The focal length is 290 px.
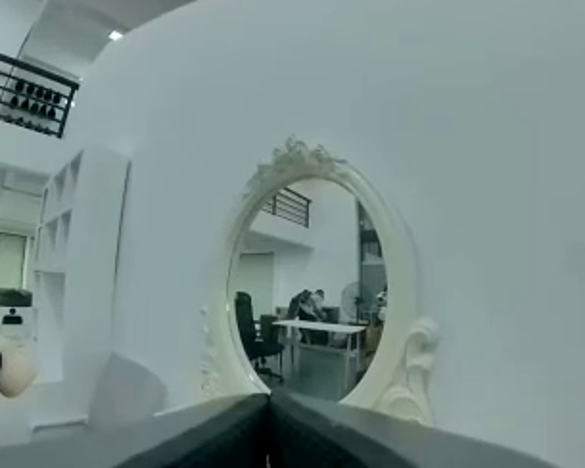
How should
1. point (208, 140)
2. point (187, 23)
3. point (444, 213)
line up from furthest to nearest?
point (187, 23) > point (208, 140) > point (444, 213)

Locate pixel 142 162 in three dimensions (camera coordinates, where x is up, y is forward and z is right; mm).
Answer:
(365, 1308, -731)

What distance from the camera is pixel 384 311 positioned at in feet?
1.816

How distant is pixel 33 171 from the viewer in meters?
2.423

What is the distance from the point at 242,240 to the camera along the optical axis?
0.819m

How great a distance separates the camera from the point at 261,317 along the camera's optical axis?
75.4 cm

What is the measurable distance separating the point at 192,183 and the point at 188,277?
348 millimetres

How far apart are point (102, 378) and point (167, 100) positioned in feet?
4.513

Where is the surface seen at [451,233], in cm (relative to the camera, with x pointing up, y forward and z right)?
(0.5, 53.6, 31.2)

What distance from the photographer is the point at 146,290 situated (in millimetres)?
1088

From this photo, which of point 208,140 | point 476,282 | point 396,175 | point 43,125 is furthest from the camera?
point 43,125

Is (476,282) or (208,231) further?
(208,231)

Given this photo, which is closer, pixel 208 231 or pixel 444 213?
pixel 444 213

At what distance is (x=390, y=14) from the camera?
692 millimetres

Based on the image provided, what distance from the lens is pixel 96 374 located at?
1.106m

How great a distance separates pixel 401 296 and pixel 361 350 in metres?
0.153

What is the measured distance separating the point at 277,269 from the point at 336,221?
8.00 inches

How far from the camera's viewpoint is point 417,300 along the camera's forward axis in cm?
52.9

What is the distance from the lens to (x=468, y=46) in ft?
1.856

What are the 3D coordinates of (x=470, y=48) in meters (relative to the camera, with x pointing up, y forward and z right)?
(0.430, 0.562, 0.414)

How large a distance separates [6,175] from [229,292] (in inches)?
146.90

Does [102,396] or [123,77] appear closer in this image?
[102,396]

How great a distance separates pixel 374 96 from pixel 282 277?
0.509 m
